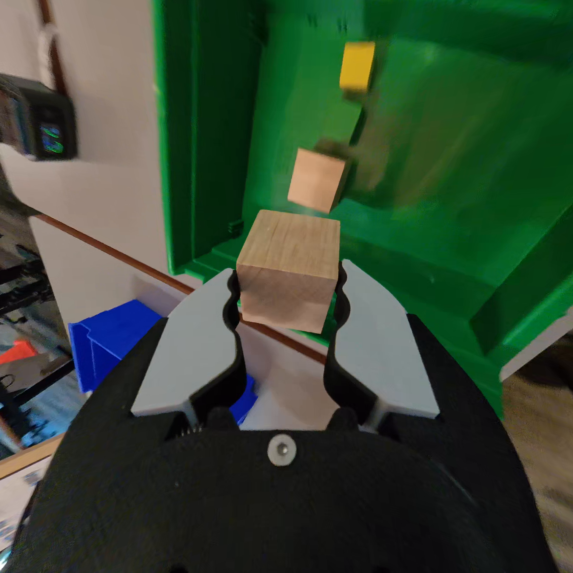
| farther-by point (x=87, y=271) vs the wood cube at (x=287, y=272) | 331 millimetres |
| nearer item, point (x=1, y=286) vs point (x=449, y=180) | point (x=449, y=180) |
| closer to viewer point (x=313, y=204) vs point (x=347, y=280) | point (x=347, y=280) |
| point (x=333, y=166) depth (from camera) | 184 millimetres |
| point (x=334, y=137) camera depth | 186 millimetres |
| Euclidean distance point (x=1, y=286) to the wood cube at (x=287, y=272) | 3360 millimetres |
